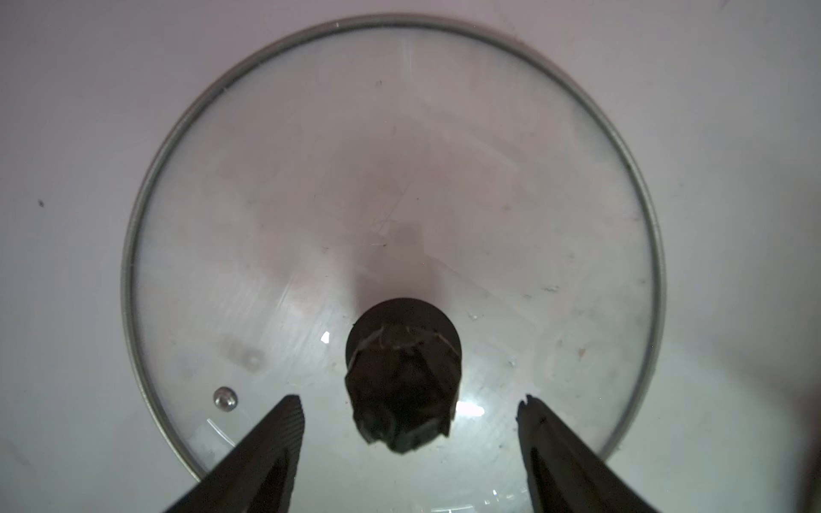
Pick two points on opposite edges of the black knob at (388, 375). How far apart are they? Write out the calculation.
Real size ~ 3.7 cm
Opposite edges: (345, 375), (461, 376)
Size in the image = sqrt((461 - 345)**2 + (376 - 375)**2) = 116 px
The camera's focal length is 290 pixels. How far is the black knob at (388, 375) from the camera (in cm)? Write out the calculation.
Depth = focal length * real size / size in the image = 290 * 3.7 / 116 = 9.2 cm
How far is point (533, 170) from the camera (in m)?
0.13
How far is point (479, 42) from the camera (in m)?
0.12
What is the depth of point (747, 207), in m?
0.13
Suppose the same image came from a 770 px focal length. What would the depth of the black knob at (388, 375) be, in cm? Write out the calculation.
Depth = focal length * real size / size in the image = 770 * 3.7 / 116 = 24.6 cm
